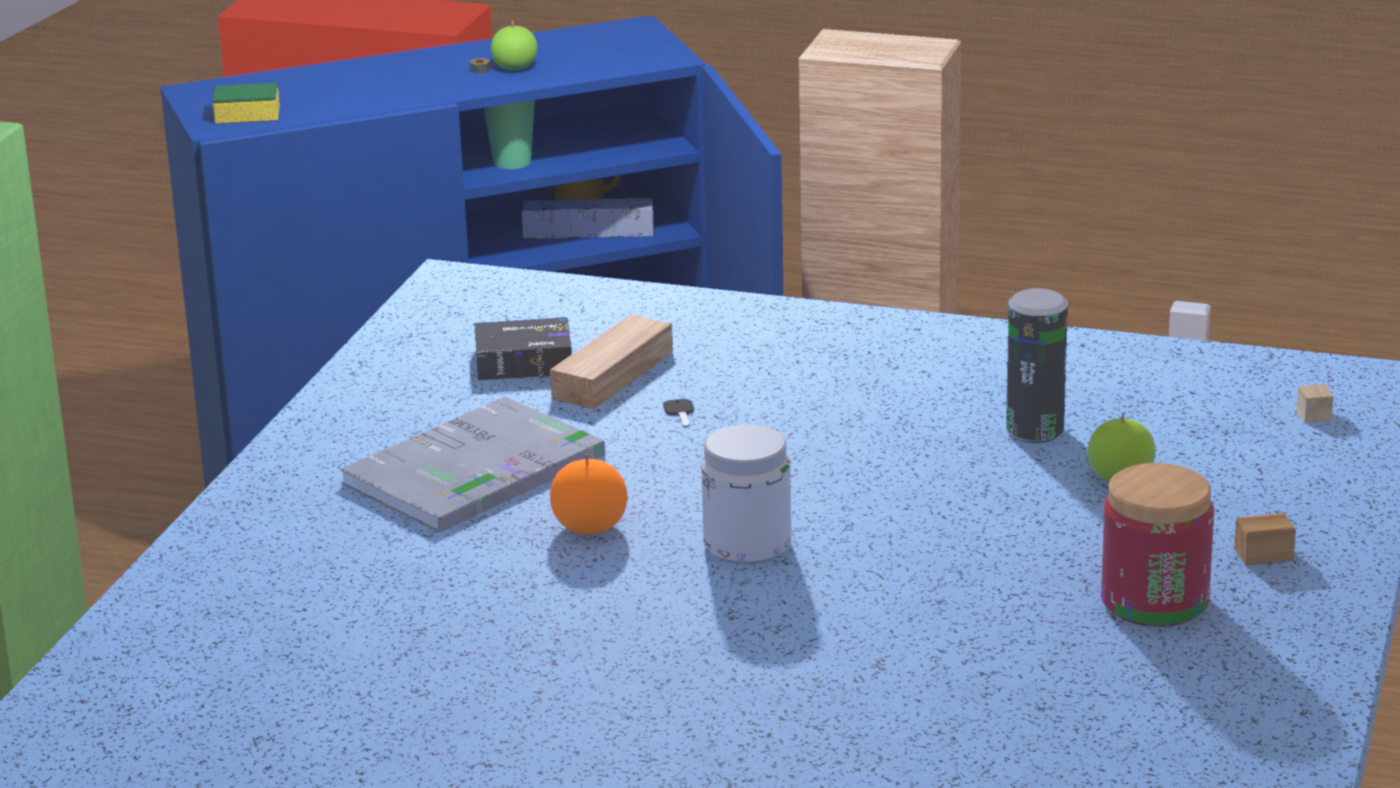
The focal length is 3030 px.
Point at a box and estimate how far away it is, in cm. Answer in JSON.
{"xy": [521, 347], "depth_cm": 289.9}
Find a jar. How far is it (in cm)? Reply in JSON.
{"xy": [746, 494], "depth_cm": 253.3}
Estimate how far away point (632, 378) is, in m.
2.89
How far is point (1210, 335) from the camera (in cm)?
506.0
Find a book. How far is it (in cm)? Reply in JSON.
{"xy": [471, 463], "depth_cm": 271.8}
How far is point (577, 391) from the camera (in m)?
2.84
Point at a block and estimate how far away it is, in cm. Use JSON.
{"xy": [1314, 403], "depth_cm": 276.9}
